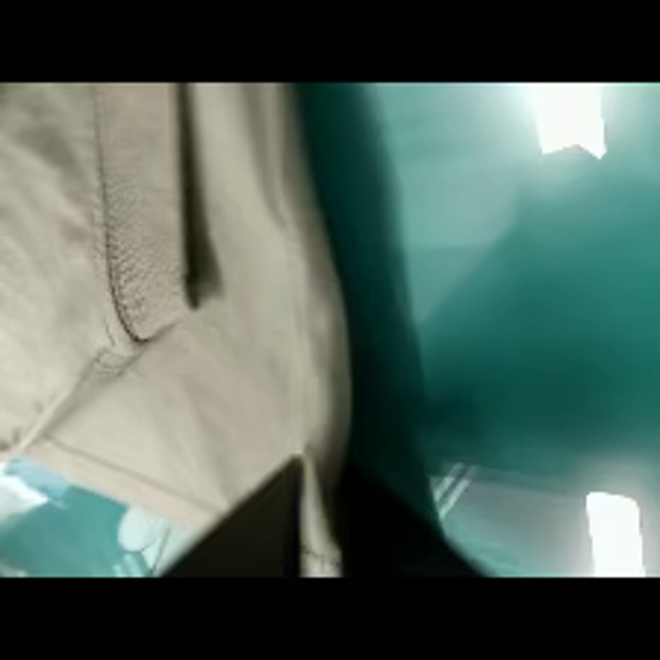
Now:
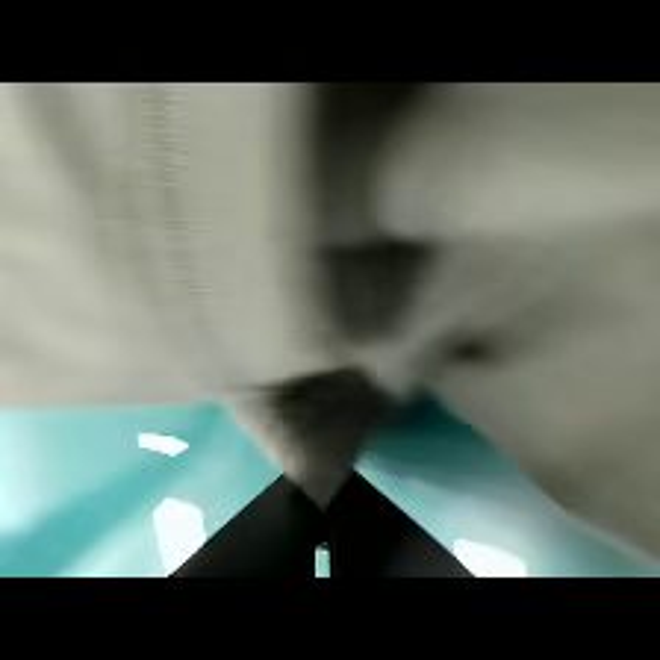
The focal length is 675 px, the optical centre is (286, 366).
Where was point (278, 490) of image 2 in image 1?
on the gripper
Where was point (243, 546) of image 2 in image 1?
on the gripper
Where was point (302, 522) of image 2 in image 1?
on the gripper
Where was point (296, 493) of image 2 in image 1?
on the gripper
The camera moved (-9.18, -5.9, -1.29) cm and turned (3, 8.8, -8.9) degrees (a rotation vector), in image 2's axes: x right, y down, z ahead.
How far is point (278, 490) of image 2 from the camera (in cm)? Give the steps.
Same point in image 1: it moves with the camera, so can't triangulate
Depth by eye ≈ 14.1 cm
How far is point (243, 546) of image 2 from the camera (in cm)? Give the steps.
Same point in image 1: it moves with the camera, so can't triangulate
Depth by eye ≈ 11.5 cm
